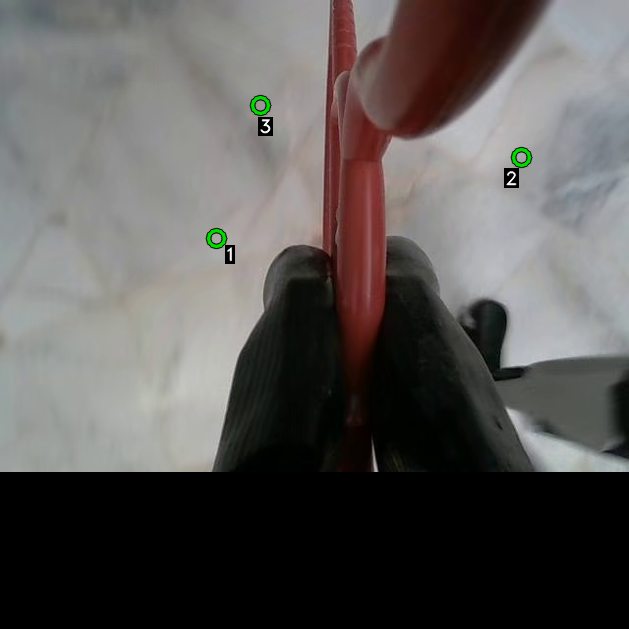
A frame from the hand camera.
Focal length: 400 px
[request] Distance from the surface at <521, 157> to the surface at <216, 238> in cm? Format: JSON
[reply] {"estimate_cm": 50.4}
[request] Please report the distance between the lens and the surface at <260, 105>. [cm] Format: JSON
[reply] {"estimate_cm": 64.6}
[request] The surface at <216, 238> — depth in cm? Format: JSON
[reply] {"estimate_cm": 63.8}
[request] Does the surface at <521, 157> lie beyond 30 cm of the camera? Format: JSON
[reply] {"estimate": true}
